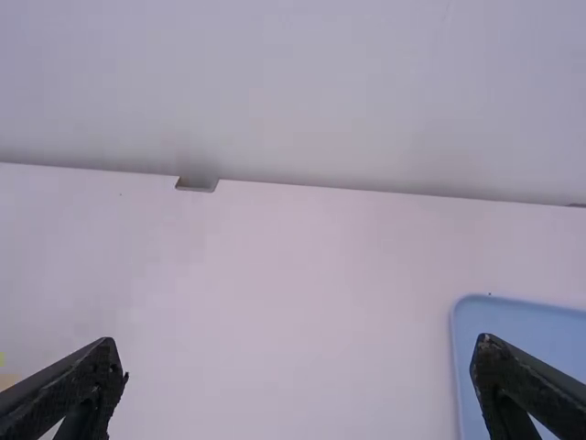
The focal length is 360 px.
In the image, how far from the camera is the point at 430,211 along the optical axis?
1.684 ft

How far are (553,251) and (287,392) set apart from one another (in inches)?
15.06

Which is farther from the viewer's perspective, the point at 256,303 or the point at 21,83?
the point at 21,83

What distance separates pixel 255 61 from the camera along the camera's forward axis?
0.446m

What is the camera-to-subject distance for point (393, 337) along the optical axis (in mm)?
388

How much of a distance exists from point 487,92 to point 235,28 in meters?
0.310

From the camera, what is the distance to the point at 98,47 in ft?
1.518

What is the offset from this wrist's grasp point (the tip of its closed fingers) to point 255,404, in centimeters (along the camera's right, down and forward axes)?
(-3.8, 14.0, 25.2)

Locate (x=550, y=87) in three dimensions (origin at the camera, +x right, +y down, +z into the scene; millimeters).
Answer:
(299, -159, 414)

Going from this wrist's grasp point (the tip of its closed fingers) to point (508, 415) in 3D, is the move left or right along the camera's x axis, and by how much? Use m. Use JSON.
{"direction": "right", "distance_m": 0.048}

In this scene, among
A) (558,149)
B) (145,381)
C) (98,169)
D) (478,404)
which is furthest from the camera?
(98,169)

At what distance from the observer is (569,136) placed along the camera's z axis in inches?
17.85

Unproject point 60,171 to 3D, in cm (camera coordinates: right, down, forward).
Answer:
(-38.7, -8.7, 59.1)

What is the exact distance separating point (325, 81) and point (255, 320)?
303mm

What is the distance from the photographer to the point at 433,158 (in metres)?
0.509

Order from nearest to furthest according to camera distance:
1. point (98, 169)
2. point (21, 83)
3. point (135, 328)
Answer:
point (135, 328) → point (21, 83) → point (98, 169)

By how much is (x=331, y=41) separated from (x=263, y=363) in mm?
366

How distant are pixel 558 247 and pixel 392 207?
0.217 m

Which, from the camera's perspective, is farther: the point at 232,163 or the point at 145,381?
the point at 232,163

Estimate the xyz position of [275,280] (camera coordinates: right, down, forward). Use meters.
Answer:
(-0.023, 0.069, 0.440)

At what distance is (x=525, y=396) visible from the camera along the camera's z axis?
0.073m

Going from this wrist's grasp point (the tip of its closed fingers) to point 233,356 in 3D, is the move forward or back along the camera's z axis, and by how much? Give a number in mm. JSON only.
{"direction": "forward", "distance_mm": 284}

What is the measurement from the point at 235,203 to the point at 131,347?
237mm

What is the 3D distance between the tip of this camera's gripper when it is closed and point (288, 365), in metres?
0.298

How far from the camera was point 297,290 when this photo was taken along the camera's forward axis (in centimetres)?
43.2

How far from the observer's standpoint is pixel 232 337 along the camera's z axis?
0.392m

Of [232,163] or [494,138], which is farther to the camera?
[232,163]
